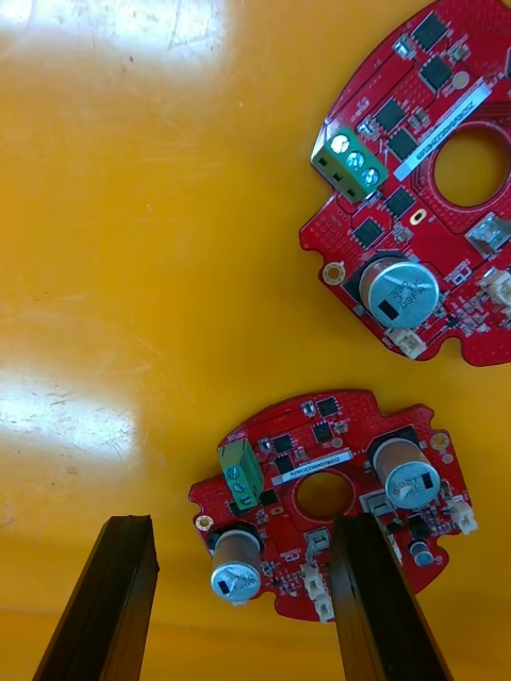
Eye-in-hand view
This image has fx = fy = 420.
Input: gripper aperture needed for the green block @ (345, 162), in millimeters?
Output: Just about 15 mm.
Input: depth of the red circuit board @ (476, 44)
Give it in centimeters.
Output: Somewhere near 9.6 cm.
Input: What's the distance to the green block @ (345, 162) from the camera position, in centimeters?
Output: I'd say 9.2 cm.
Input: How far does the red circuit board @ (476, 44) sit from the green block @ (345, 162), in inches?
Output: Roughly 1.7 in.
